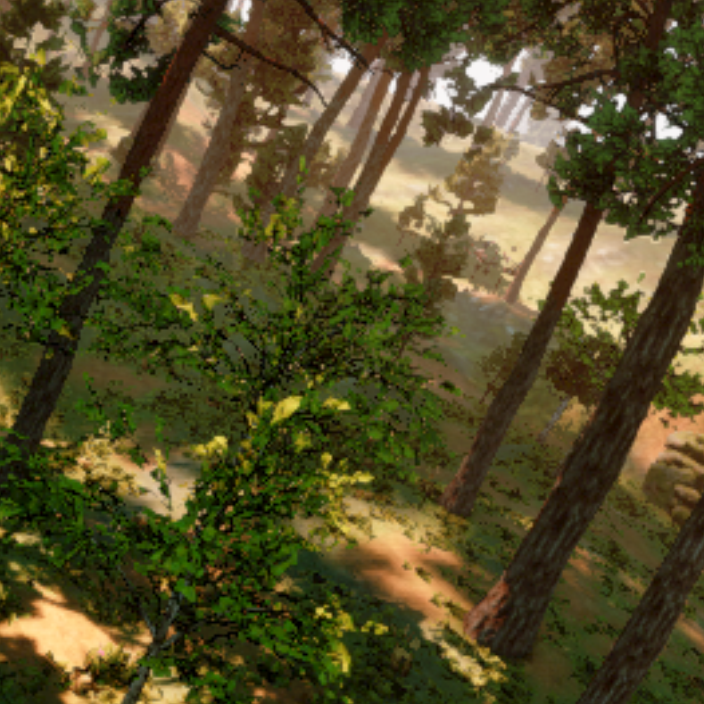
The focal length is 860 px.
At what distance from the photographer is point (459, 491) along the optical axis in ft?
76.1

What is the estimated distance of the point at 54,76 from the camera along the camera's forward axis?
26.1 metres

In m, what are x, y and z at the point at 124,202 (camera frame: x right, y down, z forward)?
(-4.56, -2.97, 16.26)

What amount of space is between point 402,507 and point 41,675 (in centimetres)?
1216

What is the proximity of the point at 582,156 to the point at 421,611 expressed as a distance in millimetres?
9995

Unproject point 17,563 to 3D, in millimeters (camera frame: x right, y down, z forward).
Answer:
(-5770, 3583, 14052)

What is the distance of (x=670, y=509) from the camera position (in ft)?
118

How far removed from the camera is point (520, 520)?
24247 millimetres

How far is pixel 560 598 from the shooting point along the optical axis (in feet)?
67.8

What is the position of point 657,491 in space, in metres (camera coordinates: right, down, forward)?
(11.66, 5.40, 36.28)

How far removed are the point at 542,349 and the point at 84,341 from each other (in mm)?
14296

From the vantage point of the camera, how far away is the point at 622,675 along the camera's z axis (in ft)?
47.3

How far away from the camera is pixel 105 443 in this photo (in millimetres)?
21567

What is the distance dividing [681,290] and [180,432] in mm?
13891

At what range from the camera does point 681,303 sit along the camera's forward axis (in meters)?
16.3

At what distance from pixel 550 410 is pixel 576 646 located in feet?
72.3

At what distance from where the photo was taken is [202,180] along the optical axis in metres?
35.5
